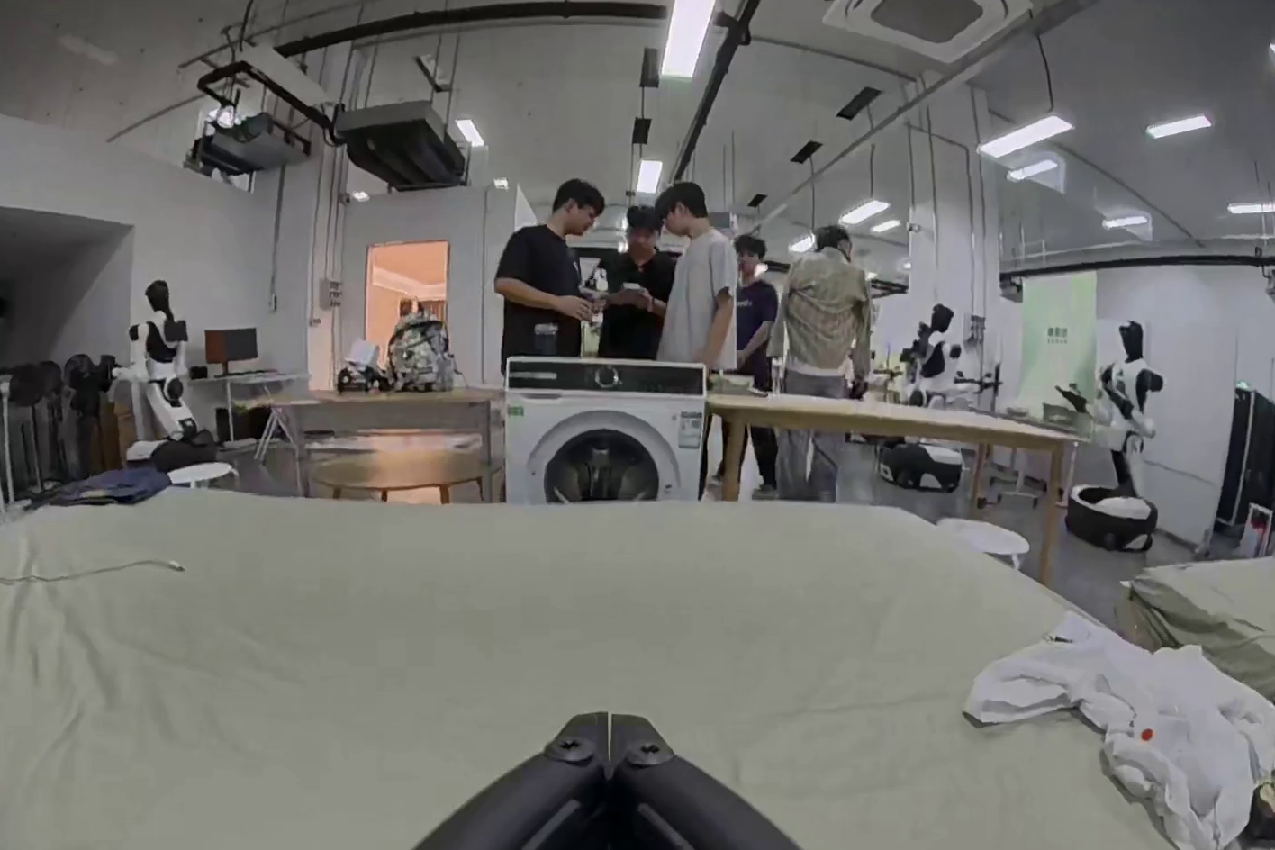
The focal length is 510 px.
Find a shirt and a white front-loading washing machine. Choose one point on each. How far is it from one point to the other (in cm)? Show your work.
Shirt: pixel (707, 271), depth ≈ 195.3 cm
White front-loading washing machine: pixel (592, 429), depth ≈ 148.4 cm
Difference across the image ≈ 85.7 cm
Depth difference = 195.3 − 148.4 = 46.9 cm
Distance = √(difference across the image² + depth difference²) = √(85.7² + 46.9²) = 97.7 cm
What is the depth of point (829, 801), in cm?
29.6
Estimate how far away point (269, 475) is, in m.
3.567
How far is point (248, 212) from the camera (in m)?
4.561
